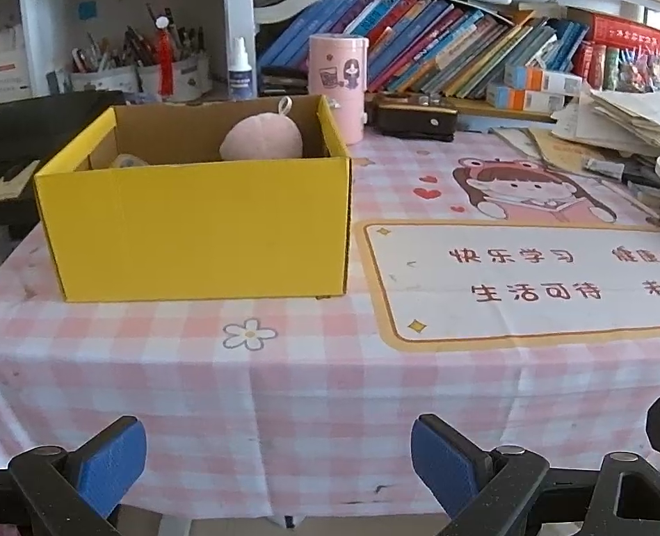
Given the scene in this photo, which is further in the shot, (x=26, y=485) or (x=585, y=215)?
(x=585, y=215)

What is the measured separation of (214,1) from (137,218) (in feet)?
2.60

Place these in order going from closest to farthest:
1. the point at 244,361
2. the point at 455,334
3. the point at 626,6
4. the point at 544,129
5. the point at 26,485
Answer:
the point at 26,485, the point at 244,361, the point at 455,334, the point at 544,129, the point at 626,6

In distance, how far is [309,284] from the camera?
404mm

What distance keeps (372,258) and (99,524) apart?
0.41 metres

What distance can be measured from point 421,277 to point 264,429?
184mm

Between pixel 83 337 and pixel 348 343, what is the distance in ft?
0.65

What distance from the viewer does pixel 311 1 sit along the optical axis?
2.558 feet

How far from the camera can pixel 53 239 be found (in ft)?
1.18

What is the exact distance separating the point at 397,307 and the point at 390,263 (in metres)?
0.07

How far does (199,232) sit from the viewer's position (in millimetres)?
369

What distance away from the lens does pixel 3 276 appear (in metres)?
0.42

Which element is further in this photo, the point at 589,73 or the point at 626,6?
the point at 626,6

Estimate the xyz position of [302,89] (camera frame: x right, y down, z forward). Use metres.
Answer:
(-0.041, -0.301, 0.837)

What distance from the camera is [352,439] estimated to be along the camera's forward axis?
37.9 cm

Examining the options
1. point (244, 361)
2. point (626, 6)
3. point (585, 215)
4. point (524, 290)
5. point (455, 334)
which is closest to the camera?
point (244, 361)

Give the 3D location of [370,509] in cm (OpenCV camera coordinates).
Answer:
(4.0, 21.8, 43.5)

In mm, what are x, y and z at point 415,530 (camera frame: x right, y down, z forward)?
(179, 515, 926)

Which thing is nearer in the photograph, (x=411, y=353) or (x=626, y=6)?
(x=411, y=353)

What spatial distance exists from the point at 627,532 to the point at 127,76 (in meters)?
1.03

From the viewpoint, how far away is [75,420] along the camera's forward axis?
0.37 metres

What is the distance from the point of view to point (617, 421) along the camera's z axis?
15.22 inches

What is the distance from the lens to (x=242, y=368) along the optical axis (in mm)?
344
